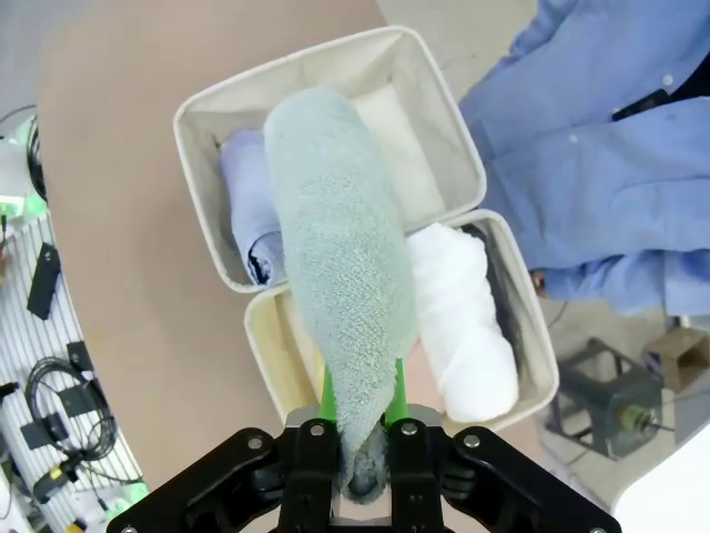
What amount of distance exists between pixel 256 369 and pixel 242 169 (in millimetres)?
264

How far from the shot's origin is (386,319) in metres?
0.14

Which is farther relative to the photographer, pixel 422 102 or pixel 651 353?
pixel 651 353

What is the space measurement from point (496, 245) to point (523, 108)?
0.820ft

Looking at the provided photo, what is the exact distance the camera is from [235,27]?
0.51 metres

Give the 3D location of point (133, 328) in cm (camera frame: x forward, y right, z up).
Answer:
(51.8, -32.0, -7.5)

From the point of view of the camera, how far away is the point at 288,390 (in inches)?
16.64

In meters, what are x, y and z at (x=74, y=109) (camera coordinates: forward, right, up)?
(0.505, -0.458, 0.272)

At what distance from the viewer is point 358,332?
13.1 cm

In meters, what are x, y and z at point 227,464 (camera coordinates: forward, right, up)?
(0.091, -0.032, -0.048)

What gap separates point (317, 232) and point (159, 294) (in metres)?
0.45

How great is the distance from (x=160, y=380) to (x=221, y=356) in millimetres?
106

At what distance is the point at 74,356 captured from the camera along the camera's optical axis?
64.6 centimetres

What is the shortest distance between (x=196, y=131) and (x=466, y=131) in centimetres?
30.0

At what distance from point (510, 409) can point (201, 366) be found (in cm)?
40.2

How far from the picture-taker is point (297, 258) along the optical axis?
150 mm

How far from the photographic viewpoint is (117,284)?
51.6cm

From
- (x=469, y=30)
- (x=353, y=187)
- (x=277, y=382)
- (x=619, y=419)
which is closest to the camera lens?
(x=353, y=187)

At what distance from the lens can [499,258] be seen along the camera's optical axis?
413 millimetres

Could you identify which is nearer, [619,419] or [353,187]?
[353,187]

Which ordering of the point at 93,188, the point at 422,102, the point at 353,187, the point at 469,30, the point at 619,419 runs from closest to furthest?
1. the point at 353,187
2. the point at 422,102
3. the point at 93,188
4. the point at 619,419
5. the point at 469,30

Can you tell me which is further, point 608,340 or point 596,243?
point 608,340

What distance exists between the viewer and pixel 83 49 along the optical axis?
1.644 ft
